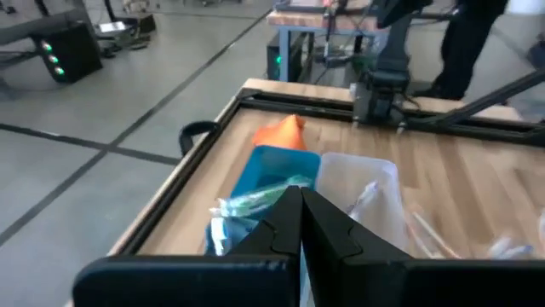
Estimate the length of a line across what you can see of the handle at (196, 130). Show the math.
Physical size ≈ 8.8 cm
Edges: (180, 144), (210, 121)
Apparent size = sqrt((210 - 180)^2 + (144 - 121)^2) = 38 px
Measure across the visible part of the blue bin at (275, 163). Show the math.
Physical size ≈ 14.2 cm
Edges: (243, 171), (320, 163)
Apparent size = sqrt((320 - 243)^2 + (171 - 163)^2) = 77 px
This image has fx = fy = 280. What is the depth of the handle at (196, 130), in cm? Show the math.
Depth = focal length * physical size / apparent size = 280 * 8.8 / 38 = 64.8 cm
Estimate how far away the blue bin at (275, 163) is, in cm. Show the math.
Depth = focal length * physical size / apparent size = 280 * 14.2 / 77 = 51.6 cm
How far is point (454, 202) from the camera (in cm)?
49.7
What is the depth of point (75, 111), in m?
2.444
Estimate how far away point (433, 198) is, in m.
0.504
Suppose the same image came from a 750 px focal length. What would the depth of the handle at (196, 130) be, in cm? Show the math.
Depth = focal length * physical size / apparent size = 750 * 8.8 / 38 = 173.7 cm
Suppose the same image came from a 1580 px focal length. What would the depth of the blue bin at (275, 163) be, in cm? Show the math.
Depth = focal length * physical size / apparent size = 1580 * 14.2 / 77 = 291.4 cm
